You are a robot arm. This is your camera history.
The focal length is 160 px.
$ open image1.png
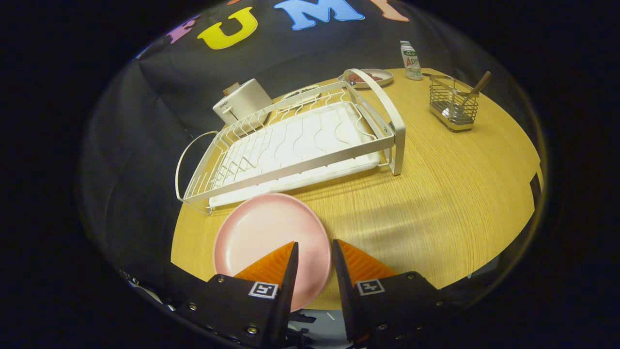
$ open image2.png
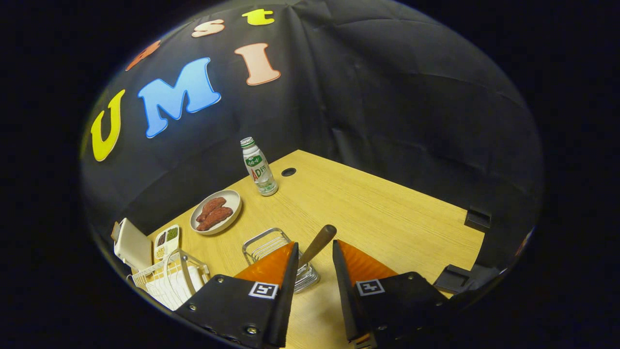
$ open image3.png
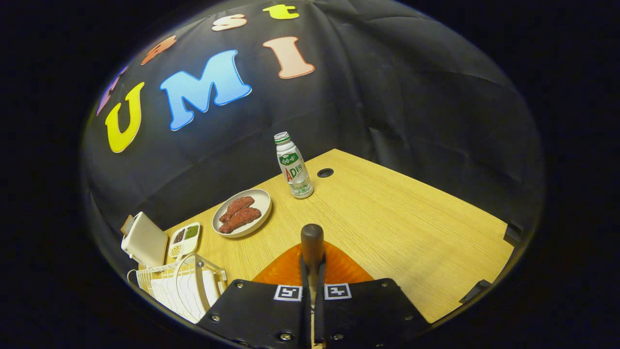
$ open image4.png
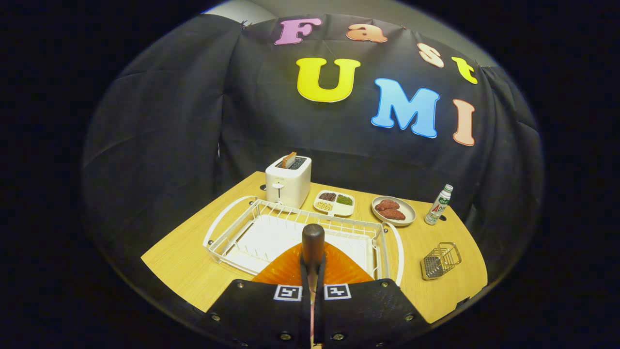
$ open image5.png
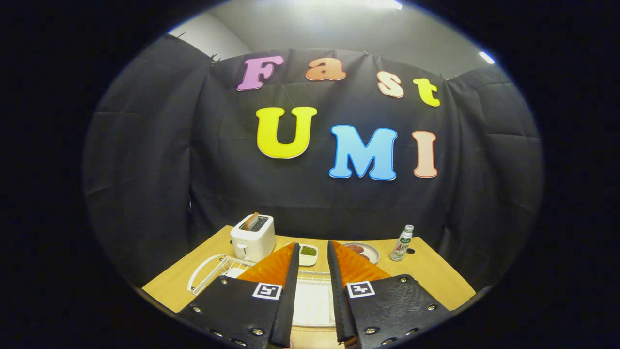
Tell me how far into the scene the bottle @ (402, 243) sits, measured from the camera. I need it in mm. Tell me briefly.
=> Maybe 519 mm.
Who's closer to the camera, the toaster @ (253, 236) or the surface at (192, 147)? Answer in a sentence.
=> The toaster @ (253, 236) is closer.
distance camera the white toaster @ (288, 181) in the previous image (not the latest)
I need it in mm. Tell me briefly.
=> 477 mm or so.
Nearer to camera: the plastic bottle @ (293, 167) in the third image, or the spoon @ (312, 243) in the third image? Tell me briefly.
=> the spoon
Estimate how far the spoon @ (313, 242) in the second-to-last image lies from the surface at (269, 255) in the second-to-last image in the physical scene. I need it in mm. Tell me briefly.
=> About 326 mm.
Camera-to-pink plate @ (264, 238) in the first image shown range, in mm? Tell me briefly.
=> Around 211 mm.
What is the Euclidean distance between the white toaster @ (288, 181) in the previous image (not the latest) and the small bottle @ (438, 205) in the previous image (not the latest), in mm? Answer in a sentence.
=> The distance is about 572 mm.
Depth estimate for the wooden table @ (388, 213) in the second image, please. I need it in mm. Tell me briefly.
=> 290 mm.
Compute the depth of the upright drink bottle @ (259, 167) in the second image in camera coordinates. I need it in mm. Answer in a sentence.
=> It's about 399 mm away.
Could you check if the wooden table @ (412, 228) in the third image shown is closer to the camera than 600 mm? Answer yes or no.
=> Yes.
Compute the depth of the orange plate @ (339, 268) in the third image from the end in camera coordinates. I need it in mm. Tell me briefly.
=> About 93 mm.
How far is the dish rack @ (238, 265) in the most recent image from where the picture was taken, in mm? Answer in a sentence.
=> That's 454 mm.
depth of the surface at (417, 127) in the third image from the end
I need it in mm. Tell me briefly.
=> 506 mm or so.
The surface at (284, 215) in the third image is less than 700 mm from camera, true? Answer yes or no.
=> Yes.
